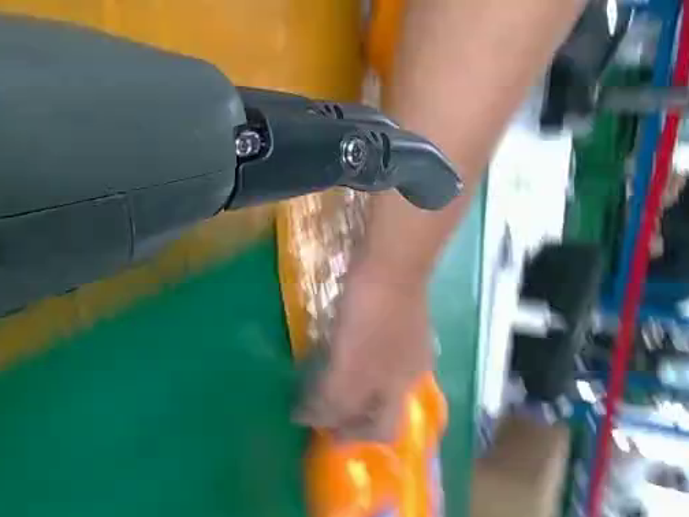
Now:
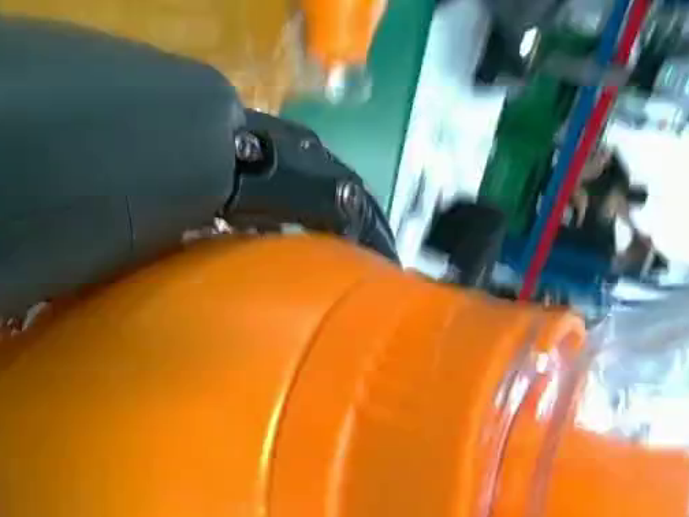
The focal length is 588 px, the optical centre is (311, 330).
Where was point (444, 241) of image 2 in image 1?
[541, 288]
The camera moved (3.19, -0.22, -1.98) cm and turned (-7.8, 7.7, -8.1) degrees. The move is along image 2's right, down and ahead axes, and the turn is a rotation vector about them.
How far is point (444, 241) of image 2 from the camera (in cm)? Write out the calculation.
Same point in image 1: (541, 288)
Lens distortion: small
With the camera's turn undone = (541, 288) rotated by (7.8, -7.7, 8.1) degrees = (466, 237)
Shift in x = 466 - 444 = 22 px
Pixels from centre = 466 - 311 = 155 px
Depth = (focal length * move right - pixels from centre * move ahead) / shift = (588 * 3.19 - 155 * (-1.98)) / 22 = (1875.72 - (-306.9)) / 22 = 2182.62 / 22 = 99.2 cm
